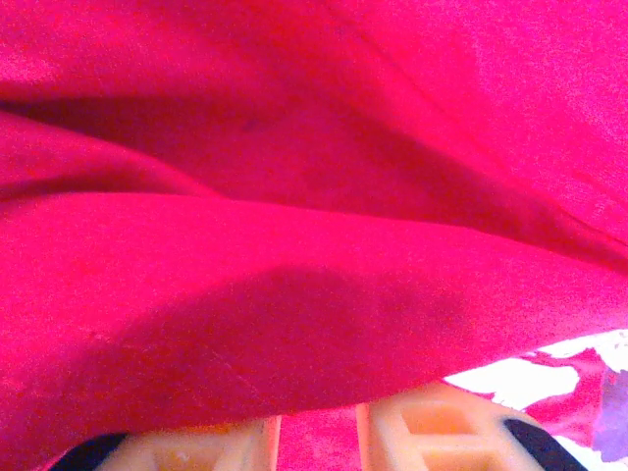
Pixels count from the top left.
(1) distance camera point [370, 49]
[A] 3.4 in [B] 1.7 in [C] 13.8 in [D] 6.8 in
Solution: A
(2) Depth reading at point [597, 205]?
[A] 4.1 in [B] 6.8 in
Solution: A
(3) Range to point [588, 241]?
[A] 2.4 in [B] 4.2 in
Solution: B
(4) How far from the camera would you say point [323, 103] is?
[A] 3.5 in [B] 7.8 in [C] 5.2 in [D] 2.4 in
Solution: A
(5) Checking: how far is point [383, 95] from my camera right now?
[A] 3.6 in [B] 2.4 in [C] 1.6 in
Solution: A
(6) What distance separates point [550, 152] from the camera?
[A] 4.0 in [B] 8.7 in
Solution: A
